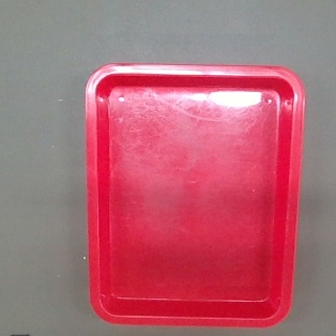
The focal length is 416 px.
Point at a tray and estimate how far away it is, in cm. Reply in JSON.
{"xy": [195, 205], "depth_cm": 54.7}
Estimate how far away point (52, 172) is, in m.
0.544
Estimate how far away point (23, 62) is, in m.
0.521
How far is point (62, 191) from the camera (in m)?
0.548
